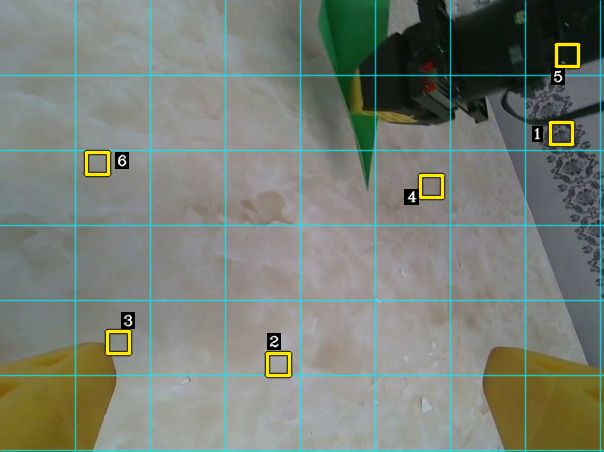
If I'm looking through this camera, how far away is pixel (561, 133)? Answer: It's 683 millimetres away.
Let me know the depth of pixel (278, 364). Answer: Roughly 238 millimetres from the viewpoint.
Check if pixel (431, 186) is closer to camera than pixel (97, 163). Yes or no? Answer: No
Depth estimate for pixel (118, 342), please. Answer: Maybe 185 millimetres.
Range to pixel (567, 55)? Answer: Somewhere near 212 millimetres.
